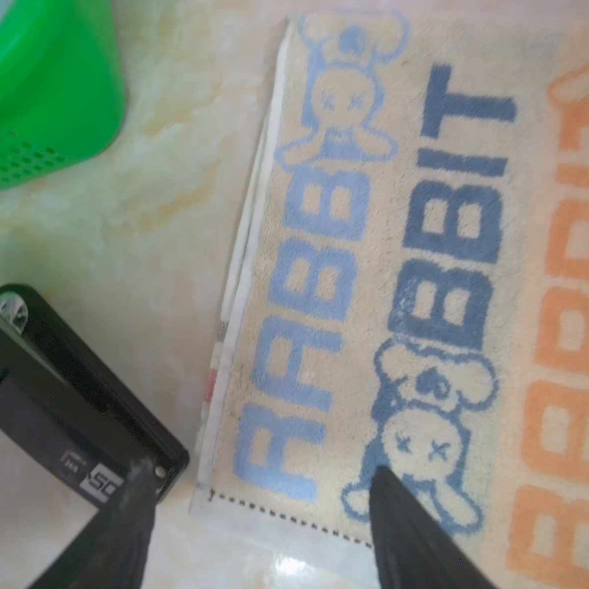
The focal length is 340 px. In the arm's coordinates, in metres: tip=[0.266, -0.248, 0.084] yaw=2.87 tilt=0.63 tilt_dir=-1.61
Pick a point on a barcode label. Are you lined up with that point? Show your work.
Barcode label: at (102, 480)
Where the gripper would land, going straight down: (282, 422)
Gap right in the image ≈ -0.076 m
Gap up in the image ≈ -0.017 m
Image right, in the arm's axes = (cos(yaw), sin(yaw)) = (cos(2.87), sin(2.87)) = (-0.963, 0.268)
Image up, in the arm's axes = (-sin(yaw), cos(yaw)) = (-0.268, -0.963)
Move = gap right * image right + gap up * image up = -0.076 * (-0.963, 0.268) + (-0.017) * (-0.268, -0.963) = (0.078, -0.004) m
Goal = tip + move = (0.266, -0.248) + (0.078, -0.004) = (0.344, -0.252) m
Distance to move = sqrt(0.078^2 + (-0.004)^2) = 0.078 m
Lined up (within 0.02 m)? 0.078 >= 0.02, so no
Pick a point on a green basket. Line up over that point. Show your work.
Green basket: at (22, 112)
Where the gripper would land, going straight down: (282, 422)
Gap right in the image ≈ -0.105 m
Gap up in the image ≈ 0.133 m
Image right, in the arm's axes = (cos(yaw), sin(yaw)) = (cos(2.87), sin(2.87)) = (-0.963, 0.268)
Image up, in the arm's axes = (-sin(yaw), cos(yaw)) = (-0.268, -0.963)
Move = gap right * image right + gap up * image up = -0.105 * (-0.963, 0.268) + 0.133 * (-0.268, -0.963) = (0.065, -0.156) m
Goal = tip + move = (0.266, -0.248) + (0.065, -0.156) = (0.331, -0.404) m
Distance to move = sqrt(0.065^2 + (-0.156)^2) = 0.169 m
Lined up to begin with (within 0.02 m)? 0.169 >= 0.02, so no
